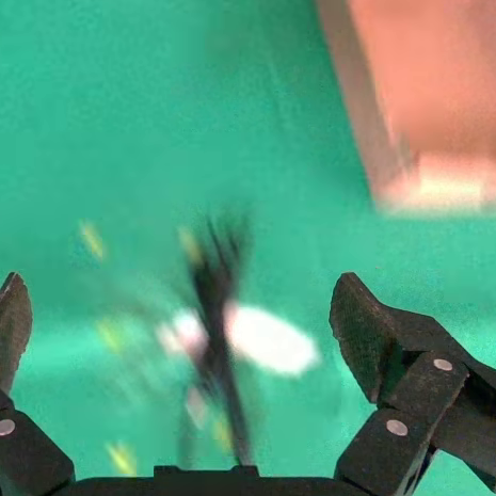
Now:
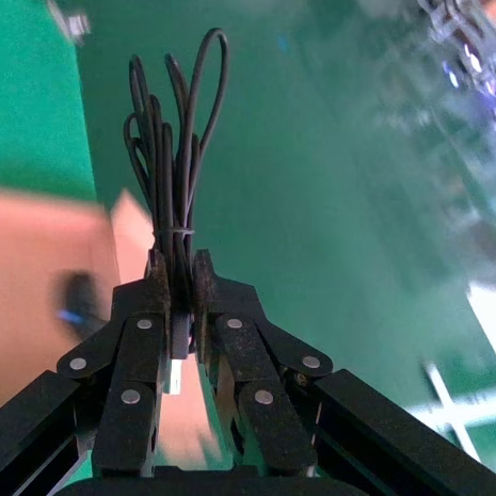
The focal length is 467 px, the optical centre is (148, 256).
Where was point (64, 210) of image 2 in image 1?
out of view
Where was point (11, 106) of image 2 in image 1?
out of view
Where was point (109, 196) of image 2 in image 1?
out of view
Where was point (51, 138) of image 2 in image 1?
out of view
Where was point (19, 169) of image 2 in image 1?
out of view
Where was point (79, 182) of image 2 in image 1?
out of view
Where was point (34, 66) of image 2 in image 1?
out of view
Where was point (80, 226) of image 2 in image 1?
out of view
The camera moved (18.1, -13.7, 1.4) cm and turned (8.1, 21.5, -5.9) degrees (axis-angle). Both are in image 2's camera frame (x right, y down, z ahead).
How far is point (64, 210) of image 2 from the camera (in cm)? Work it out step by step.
In image 1: out of view, so can't triangulate
Depth by eye ≈ 52.4 cm
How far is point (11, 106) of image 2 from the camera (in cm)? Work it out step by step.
In image 1: out of view, so can't triangulate
Depth by eye ≈ 56.3 cm
